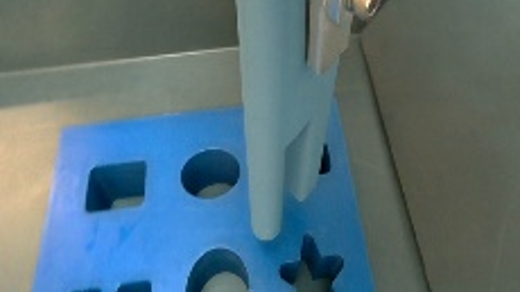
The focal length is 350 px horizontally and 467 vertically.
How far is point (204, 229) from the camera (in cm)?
25.9
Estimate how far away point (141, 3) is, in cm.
35.4
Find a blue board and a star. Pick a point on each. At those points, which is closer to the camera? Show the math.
Blue board: pixel (100, 265), depth ≈ 24.4 cm
Star: pixel (315, 275), depth ≈ 28.5 cm
Compare the depths: 24.4 < 28.5
Answer: blue board
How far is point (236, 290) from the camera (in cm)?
28.5
